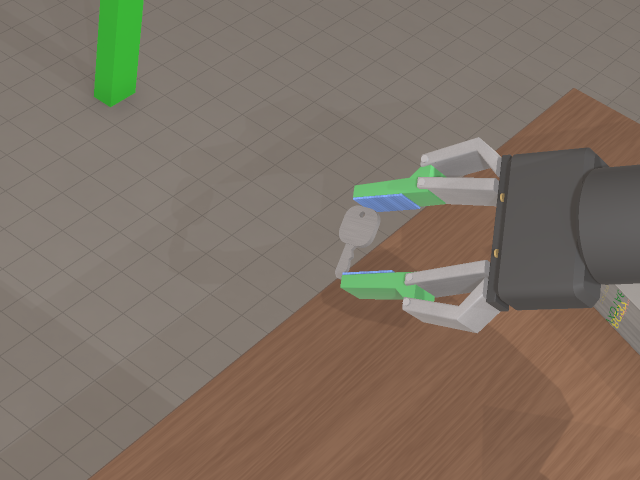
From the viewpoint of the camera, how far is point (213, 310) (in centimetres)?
202.1

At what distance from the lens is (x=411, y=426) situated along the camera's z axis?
111.3cm

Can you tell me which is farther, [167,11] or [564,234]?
[167,11]

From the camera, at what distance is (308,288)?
6.825 feet

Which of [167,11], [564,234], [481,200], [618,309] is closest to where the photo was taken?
[564,234]

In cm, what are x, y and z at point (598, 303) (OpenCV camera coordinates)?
(22.7, 5.2, 123.1)

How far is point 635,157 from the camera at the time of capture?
4.585 feet

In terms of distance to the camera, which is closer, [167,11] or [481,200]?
[481,200]

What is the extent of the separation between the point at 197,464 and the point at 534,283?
0.33 m

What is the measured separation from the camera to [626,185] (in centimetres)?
80.7

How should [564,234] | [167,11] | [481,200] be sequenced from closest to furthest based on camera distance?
1. [564,234]
2. [481,200]
3. [167,11]

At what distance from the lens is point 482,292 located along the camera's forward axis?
85.3 cm

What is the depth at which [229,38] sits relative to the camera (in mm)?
2484

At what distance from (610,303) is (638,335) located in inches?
1.43

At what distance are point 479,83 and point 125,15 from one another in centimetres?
62.7

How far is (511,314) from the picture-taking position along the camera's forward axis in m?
1.22

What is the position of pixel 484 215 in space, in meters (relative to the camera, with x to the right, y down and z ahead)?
(0.142, -0.021, 1.303)

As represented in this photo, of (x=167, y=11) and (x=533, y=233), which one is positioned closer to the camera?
(x=533, y=233)

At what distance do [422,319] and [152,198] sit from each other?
1.32 m

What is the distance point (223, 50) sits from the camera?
96.74 inches

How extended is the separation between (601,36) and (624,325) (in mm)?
1534

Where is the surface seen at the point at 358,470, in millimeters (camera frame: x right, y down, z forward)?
(27, 164, 1074)

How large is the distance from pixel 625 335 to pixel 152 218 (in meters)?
1.05
